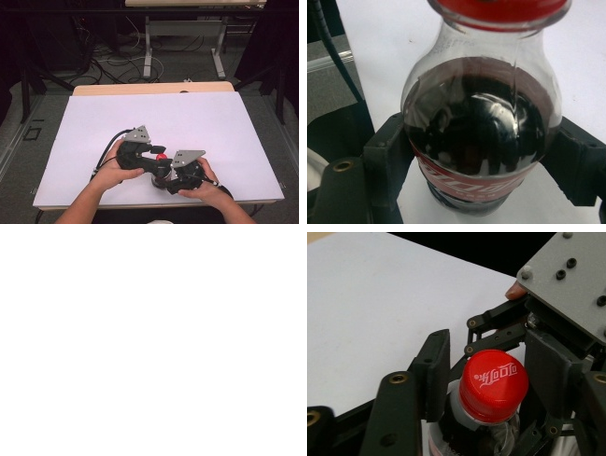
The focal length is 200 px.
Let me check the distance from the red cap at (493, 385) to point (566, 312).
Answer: My estimate is 52 mm.
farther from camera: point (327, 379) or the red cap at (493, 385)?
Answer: Point (327, 379) is further.
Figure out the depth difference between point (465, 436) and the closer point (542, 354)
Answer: Just about 25 mm.
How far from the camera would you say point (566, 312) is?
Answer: Close to 95 mm.
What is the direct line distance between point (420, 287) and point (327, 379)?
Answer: Close to 222 mm.
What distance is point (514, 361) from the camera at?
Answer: Around 92 mm.
